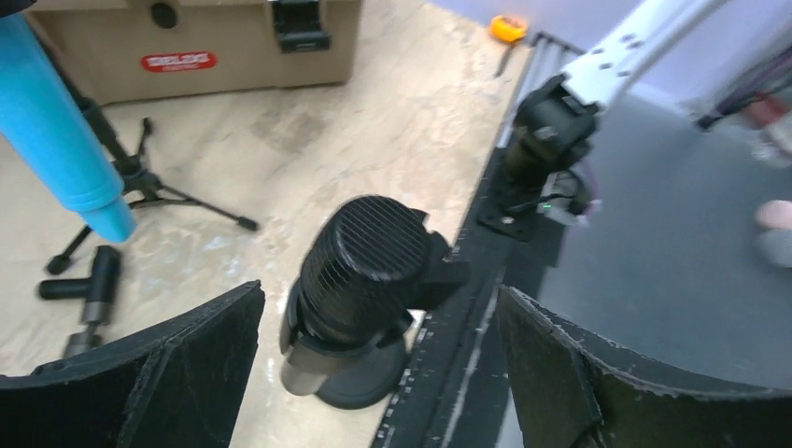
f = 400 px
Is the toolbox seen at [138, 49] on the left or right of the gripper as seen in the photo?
Left.
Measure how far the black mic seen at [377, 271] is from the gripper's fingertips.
0.9 in.
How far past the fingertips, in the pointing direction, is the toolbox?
13.7 in.
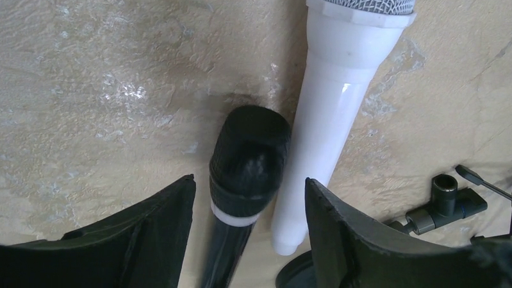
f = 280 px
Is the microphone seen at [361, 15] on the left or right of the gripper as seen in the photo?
Right.
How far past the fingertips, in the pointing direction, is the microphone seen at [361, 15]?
1.1 in.
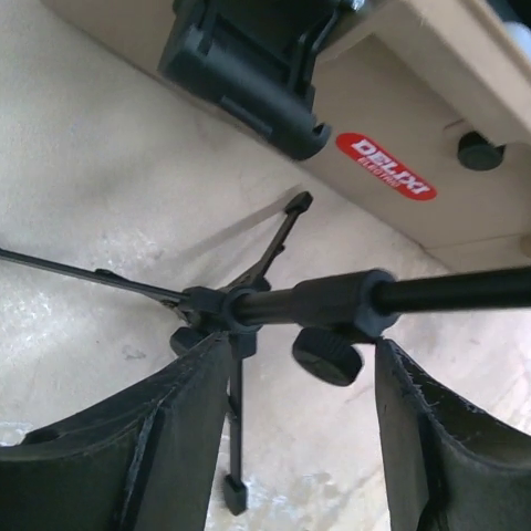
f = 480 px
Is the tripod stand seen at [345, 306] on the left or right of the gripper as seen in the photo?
Right.
